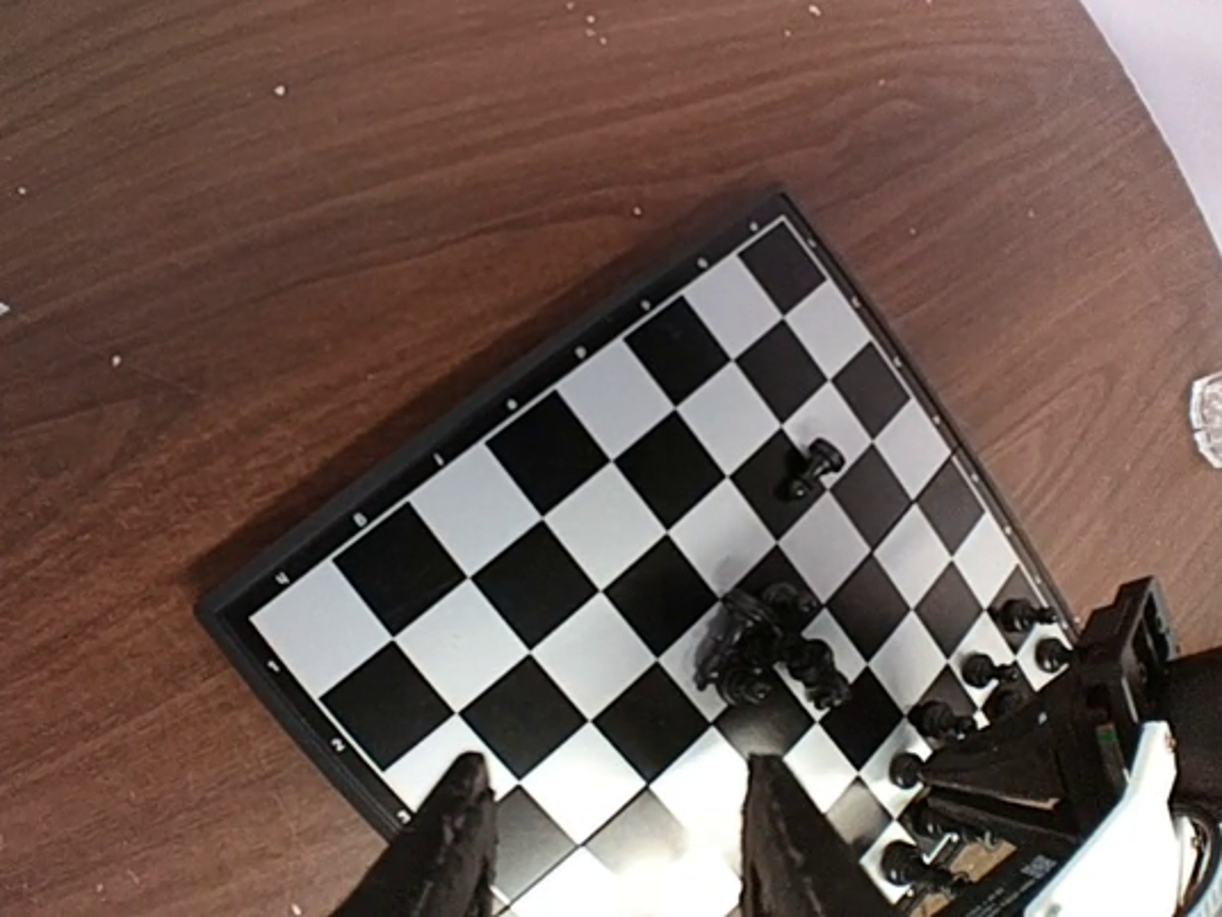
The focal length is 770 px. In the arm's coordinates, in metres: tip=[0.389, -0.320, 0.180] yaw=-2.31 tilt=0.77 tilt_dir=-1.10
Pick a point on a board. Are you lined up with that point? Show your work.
Board: at (504, 598)
Spot straight below the gripper: (469, 684)
Offset right in the picture ≈ 0.011 m
Offset up in the picture ≈ 0.028 m
Picture right, in the arm's axes = (cos(yaw), sin(yaw)) = (cos(-2.31), sin(-2.31)) = (-0.674, -0.739)
Picture up, in the arm's axes = (-sin(yaw), cos(yaw)) = (0.739, -0.674)
Move = offset right × picture right + offset up × picture up = 0.011 × (-0.674, -0.739) + 0.028 × (0.739, -0.674) = (0.013, -0.027) m
New position = tip + move = (0.389, -0.320) + (0.013, -0.027) = (0.402, -0.347) m
Length of the move = √(0.013² + (-0.027)²) = 0.030 m
Lined up (within 0.02 m)? 0.030 ≥ 0.02, so no
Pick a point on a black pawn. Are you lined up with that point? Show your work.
Black pawn: at (981, 671)
Spot straight below the gripper: (469, 684)
Offset right in the picture ≈ 0.218 m
Offset up in the picture ≈ -0.009 m
Picture right, in the arm's axes = (cos(yaw), sin(yaw)) = (cos(-2.31), sin(-2.31)) = (-0.674, -0.739)
Picture up, in the arm's axes = (-sin(yaw), cos(yaw)) = (0.739, -0.674)
Move = offset right × picture right + offset up × picture up = 0.218 × (-0.674, -0.739) + (-0.009) × (0.739, -0.674) = (-0.154, -0.155) m
New position = tip + move = (0.389, -0.320) + (-0.154, -0.155) = (0.235, -0.475) m
Length of the move = √((-0.154)² + (-0.155)²) = 0.218 m
Lined up (within 0.02 m)? 0.218 ≥ 0.02, so no
